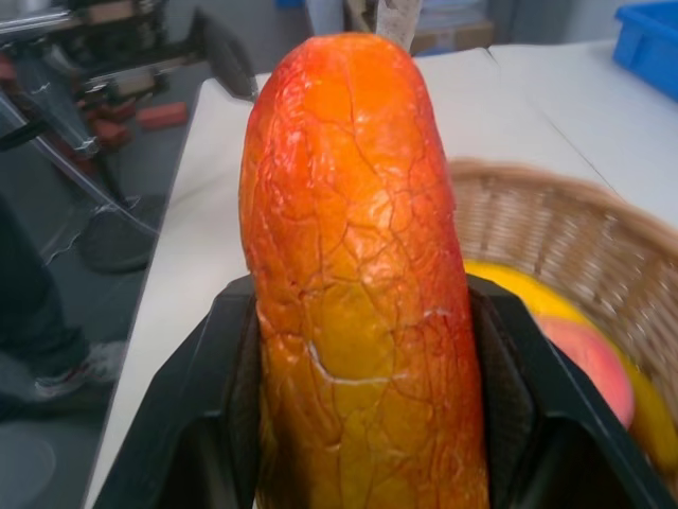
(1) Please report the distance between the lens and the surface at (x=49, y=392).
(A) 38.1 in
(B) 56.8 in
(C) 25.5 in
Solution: A
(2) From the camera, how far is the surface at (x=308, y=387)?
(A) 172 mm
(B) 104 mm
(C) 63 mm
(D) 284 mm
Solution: C
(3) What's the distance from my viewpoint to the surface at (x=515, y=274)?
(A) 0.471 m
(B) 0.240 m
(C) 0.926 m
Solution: B
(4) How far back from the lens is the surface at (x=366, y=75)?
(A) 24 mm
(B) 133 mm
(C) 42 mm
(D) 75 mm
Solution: D
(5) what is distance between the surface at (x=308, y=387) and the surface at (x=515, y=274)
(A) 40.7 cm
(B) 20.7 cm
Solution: B
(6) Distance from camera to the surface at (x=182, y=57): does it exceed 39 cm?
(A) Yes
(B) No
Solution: B
